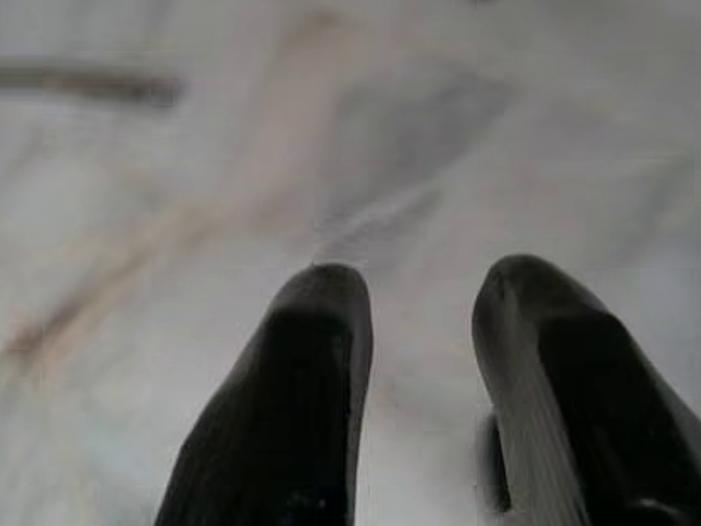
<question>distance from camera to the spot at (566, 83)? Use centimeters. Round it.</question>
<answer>76</answer>
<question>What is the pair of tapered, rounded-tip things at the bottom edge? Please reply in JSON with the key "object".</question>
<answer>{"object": "gripper fingers"}</answer>
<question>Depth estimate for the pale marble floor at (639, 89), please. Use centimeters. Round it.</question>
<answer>77</answer>
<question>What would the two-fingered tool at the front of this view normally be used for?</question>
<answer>Grasping and picking things up</answer>
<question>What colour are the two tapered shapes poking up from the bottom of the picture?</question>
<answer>Black and dark grey</answer>
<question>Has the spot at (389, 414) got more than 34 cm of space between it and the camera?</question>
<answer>yes</answer>
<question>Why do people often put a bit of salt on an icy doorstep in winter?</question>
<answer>Salt lowers the freezing point of water, so it helps the ice melt.</answer>
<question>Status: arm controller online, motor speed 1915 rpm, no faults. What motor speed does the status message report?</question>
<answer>The reported motor speed is 1915 rpm.</answer>
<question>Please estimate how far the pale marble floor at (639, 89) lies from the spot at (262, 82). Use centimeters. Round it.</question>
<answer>43</answer>
